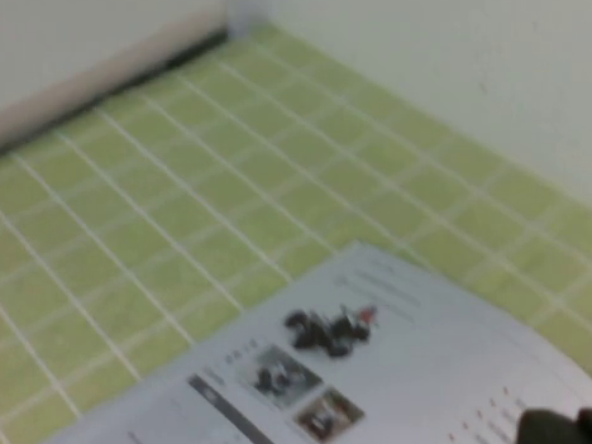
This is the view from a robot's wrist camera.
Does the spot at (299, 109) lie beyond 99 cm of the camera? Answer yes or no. no
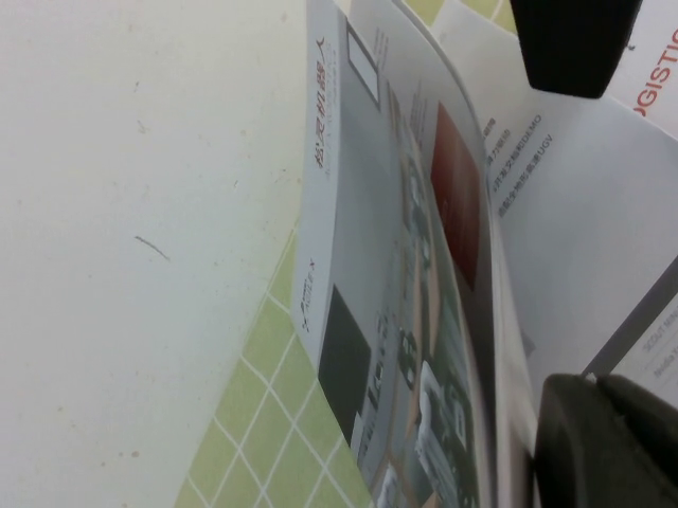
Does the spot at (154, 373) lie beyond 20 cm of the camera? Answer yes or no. yes
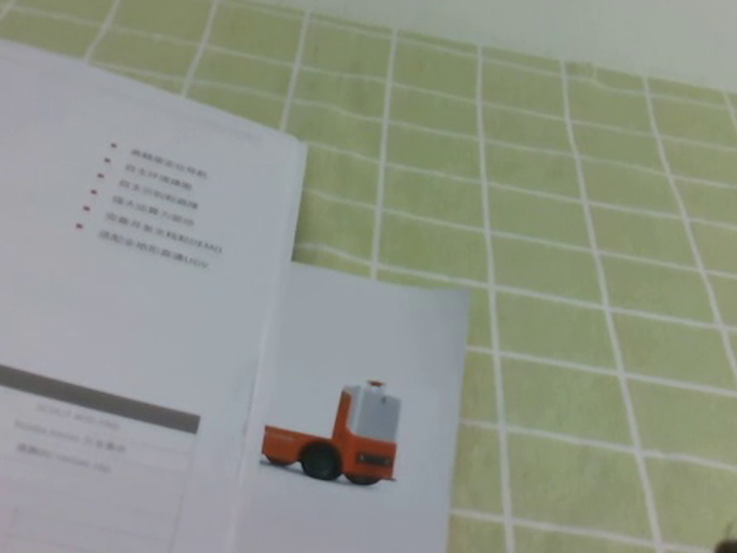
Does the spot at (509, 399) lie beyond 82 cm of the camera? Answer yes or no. no
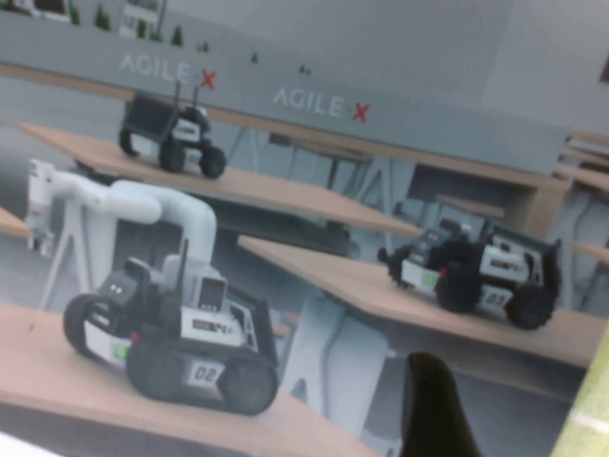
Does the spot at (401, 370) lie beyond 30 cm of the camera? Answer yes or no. no
